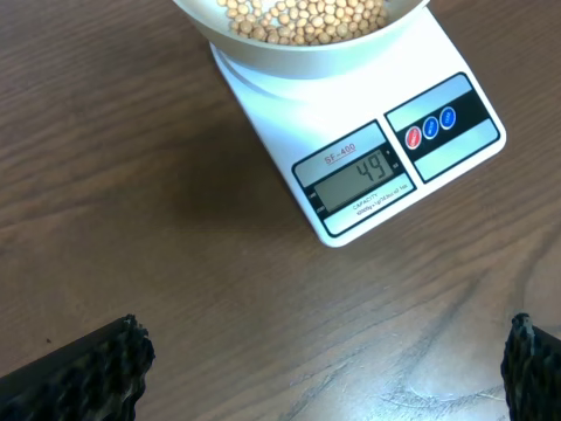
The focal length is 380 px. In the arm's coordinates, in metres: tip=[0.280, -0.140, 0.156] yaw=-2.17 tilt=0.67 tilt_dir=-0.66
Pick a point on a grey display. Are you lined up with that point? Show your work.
Grey display: pixel (367, 173)
Spot straight below the gripper: (317, 313)
Error right in the image ≈ 0.031 m
Error up in the image ≈ 0.090 m
Image right, in the arm's axes = (cos(yaw), sin(yaw)) = (cos(-2.17), sin(-2.17)) = (-0.564, -0.826)
Image up, in the arm's axes = (-sin(yaw), cos(yaw)) = (0.826, -0.564)
Move = error right × image right + error up × image up = 0.031 × (-0.564, -0.826) + 0.090 × (0.826, -0.564) = (0.057, -0.076) m
Goal = tip + move = (0.280, -0.140) + (0.057, -0.076) = (0.337, -0.216) m
Distance to move = √(0.057² + (-0.076)²) = 0.095 m
Lined up (within 0.02 m)? 0.095 ≥ 0.02, so no
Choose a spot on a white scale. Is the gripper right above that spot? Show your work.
White scale: pixel (375, 132)
Spot straight below the gripper: (317, 313)
Error right in the image ≈ 0.038 m
Error up in the image ≈ 0.119 m
Image right, in the arm's axes = (cos(yaw), sin(yaw)) = (cos(-2.17), sin(-2.17)) = (-0.564, -0.826)
Image up, in the arm's axes = (-sin(yaw), cos(yaw)) = (0.826, -0.564)
Move = error right × image right + error up × image up = 0.038 × (-0.564, -0.826) + 0.119 × (0.826, -0.564) = (0.077, -0.099) m
Goal = tip + move = (0.280, -0.140) + (0.077, -0.099) = (0.357, -0.239) m
Distance to move = √(0.077² + (-0.099)²) = 0.125 m
Lined up (within 0.02 m)? 0.125 ≥ 0.02, so no
